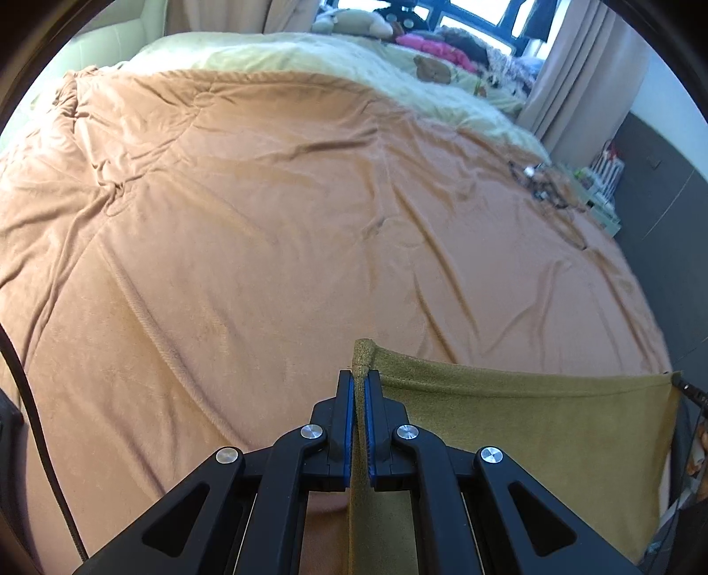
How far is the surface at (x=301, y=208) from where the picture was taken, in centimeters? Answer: 29.4 centimeters
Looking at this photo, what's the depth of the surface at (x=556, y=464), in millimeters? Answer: 176 millimeters
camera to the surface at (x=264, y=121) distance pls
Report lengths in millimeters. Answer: 406 millimeters
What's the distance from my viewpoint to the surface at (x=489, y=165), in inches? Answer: 19.5 inches
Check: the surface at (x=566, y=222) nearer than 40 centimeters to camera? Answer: no
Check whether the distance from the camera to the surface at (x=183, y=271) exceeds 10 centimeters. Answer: yes
